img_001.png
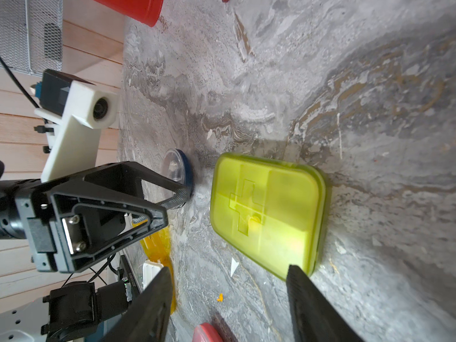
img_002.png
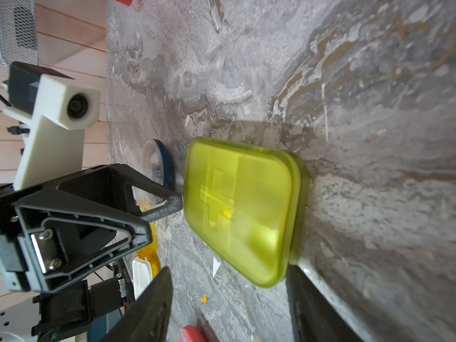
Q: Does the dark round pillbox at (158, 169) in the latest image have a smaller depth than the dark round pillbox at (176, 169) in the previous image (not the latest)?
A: Yes
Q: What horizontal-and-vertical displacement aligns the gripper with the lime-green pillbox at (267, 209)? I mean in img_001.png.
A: 1 in to the right / 0 in up
